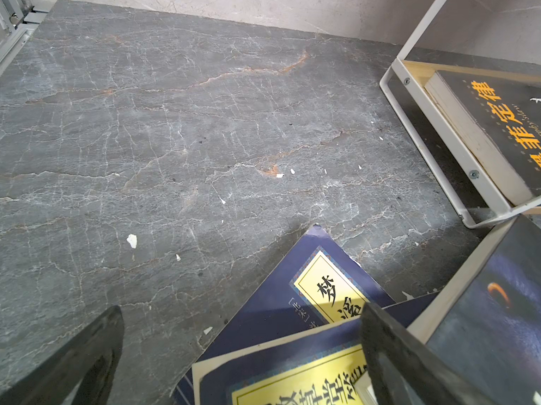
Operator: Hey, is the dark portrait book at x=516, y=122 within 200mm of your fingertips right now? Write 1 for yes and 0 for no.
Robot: 0
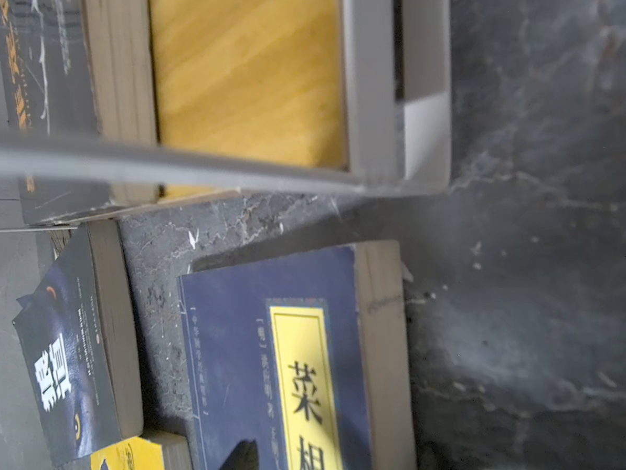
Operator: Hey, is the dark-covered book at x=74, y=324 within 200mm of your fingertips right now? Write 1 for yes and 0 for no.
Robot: 0
